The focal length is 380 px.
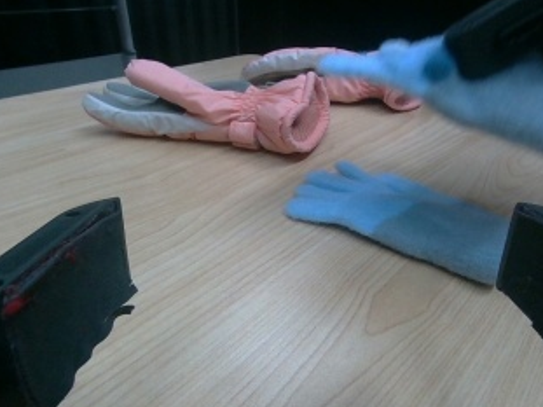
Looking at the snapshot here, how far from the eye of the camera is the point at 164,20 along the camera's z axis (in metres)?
1.475

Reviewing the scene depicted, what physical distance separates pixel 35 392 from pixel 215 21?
1.590 metres

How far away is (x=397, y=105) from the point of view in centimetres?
39.5

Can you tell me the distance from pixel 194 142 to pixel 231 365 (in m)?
0.223

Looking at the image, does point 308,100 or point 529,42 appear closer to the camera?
point 529,42

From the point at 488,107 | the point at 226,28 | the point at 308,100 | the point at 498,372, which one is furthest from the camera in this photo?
the point at 226,28

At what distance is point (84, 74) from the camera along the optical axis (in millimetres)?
1408

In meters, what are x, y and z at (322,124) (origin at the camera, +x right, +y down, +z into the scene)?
(0.045, -0.069, 0.334)

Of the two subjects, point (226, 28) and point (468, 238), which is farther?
point (226, 28)

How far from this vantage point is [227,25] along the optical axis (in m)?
1.460

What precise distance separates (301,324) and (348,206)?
0.085m

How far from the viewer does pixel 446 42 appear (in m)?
0.168

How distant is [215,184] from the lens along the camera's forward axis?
0.268m

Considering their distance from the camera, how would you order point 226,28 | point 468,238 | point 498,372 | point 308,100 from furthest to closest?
point 226,28 → point 308,100 → point 468,238 → point 498,372

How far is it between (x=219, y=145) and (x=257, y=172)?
0.188 feet

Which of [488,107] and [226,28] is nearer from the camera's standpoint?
[488,107]

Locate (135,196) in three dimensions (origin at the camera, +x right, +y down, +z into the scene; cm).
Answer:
(-9.1, -0.5, 25.4)

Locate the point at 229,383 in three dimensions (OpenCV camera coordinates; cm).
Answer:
(-1.6, 6.7, 14.1)

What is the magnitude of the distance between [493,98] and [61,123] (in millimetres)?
365

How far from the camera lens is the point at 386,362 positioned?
0.149 metres

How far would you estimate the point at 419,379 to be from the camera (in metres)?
0.143

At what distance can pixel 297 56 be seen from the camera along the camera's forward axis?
1.255ft

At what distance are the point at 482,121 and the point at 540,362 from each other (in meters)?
0.104
